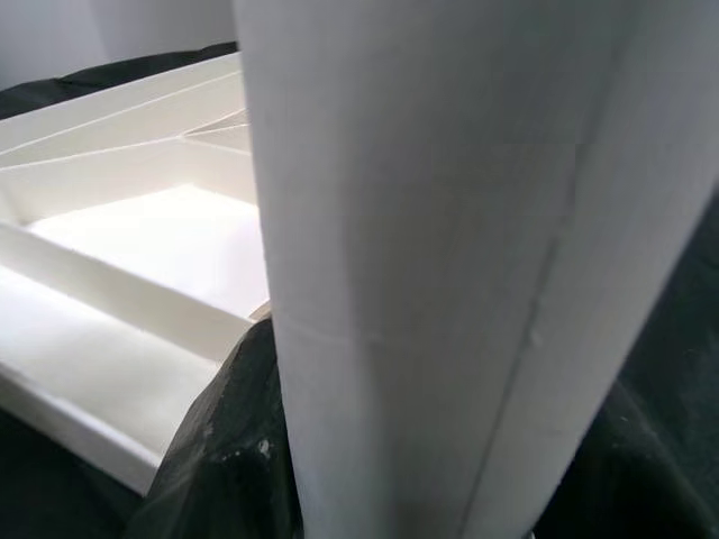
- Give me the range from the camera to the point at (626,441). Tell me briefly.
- From the lens, the point at (626,441) is about 2.2 in away.
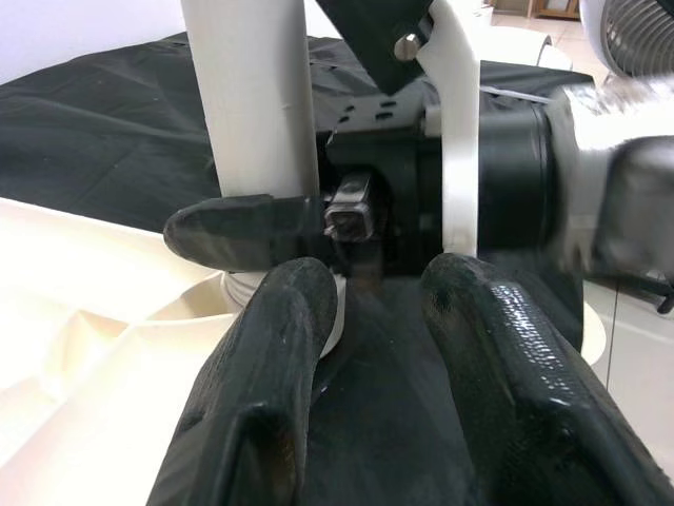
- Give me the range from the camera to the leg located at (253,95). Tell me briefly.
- From the lens, the leg located at (253,95) is about 5.3 in away.
